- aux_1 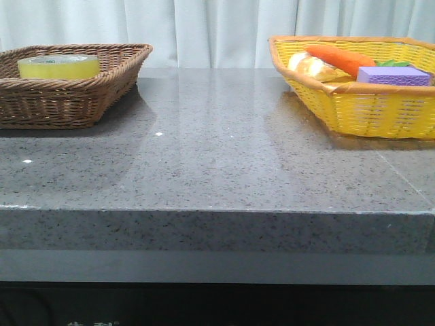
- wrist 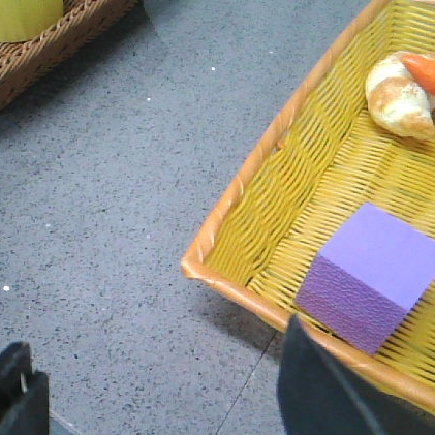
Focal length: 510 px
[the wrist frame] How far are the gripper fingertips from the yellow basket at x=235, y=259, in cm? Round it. The yellow basket at x=235, y=259 sits 24 centimetres from the gripper's fingertips.
